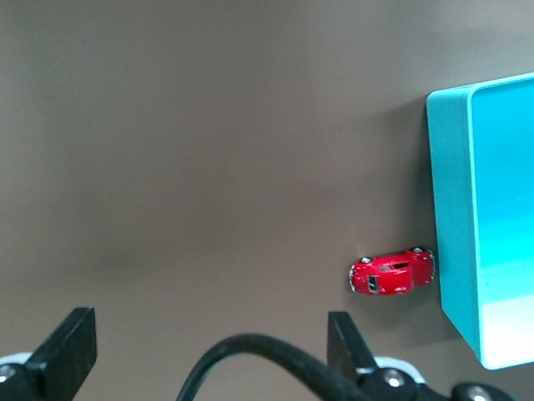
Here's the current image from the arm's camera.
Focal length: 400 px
Rotating the image by a full turn, which half holds the red beetle toy, left or right?

right

If a hand at the photo's centre retreats from the red beetle toy, does it go right or left?

left

